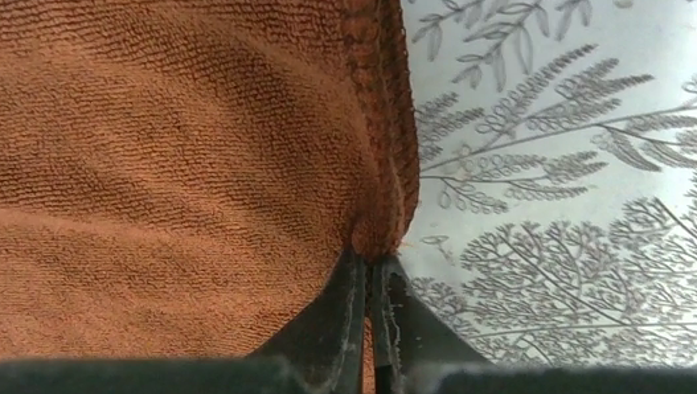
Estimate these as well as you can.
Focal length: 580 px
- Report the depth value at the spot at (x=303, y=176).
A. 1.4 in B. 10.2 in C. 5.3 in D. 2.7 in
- C
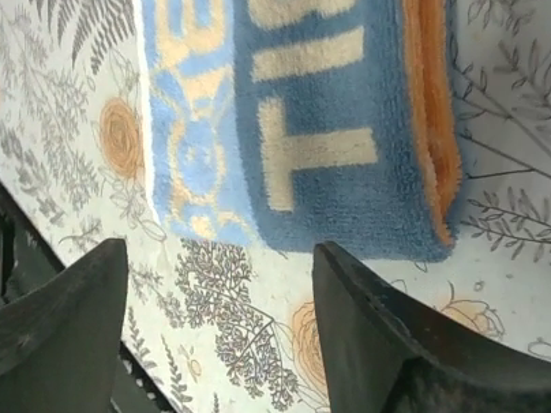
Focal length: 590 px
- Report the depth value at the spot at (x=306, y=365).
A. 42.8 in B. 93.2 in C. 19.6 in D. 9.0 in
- D
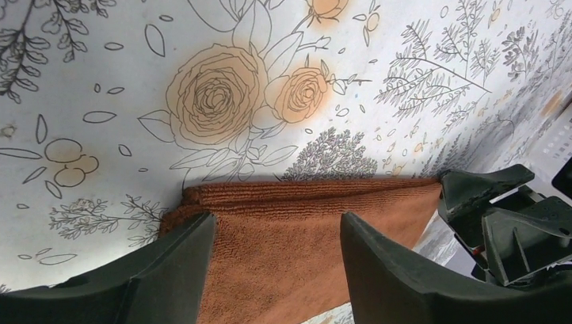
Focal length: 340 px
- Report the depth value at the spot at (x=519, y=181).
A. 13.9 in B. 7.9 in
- A
